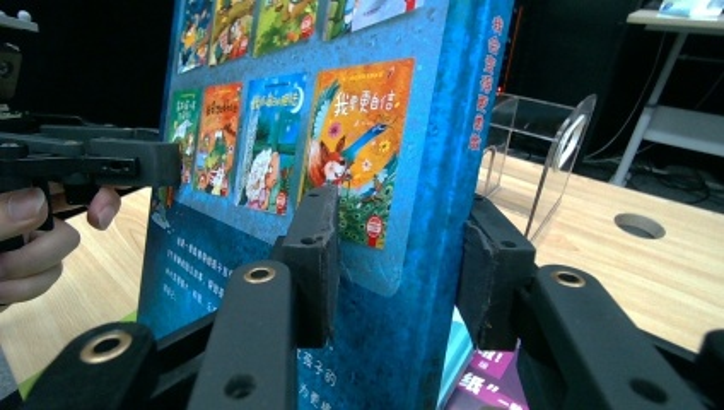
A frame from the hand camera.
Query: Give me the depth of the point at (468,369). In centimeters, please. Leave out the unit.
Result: 23.2
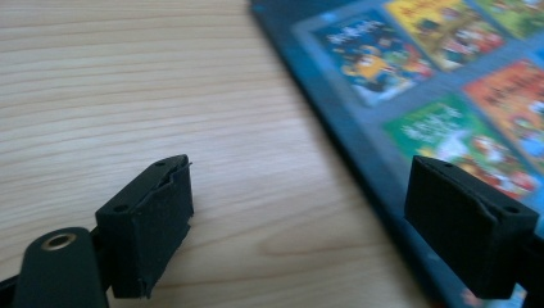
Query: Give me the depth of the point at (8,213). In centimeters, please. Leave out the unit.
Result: 9.4
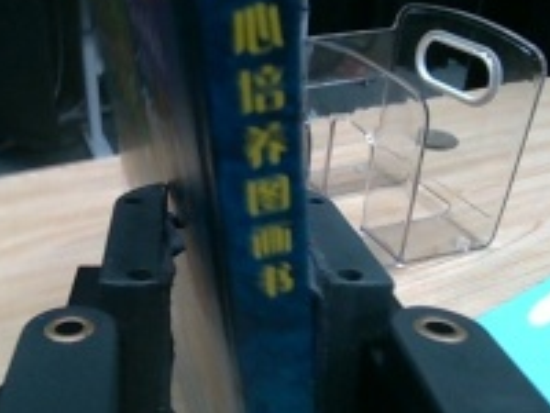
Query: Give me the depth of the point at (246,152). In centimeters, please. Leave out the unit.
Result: 6.0
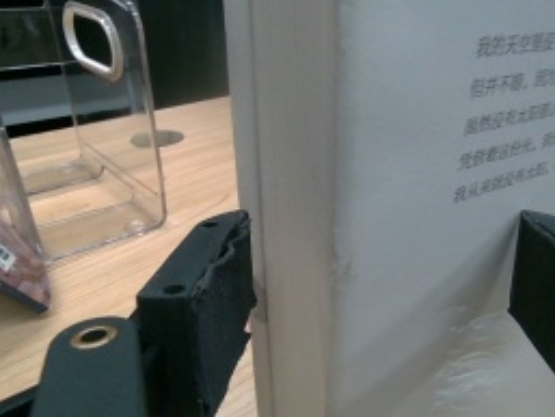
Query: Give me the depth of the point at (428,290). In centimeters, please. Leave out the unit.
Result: 8.3
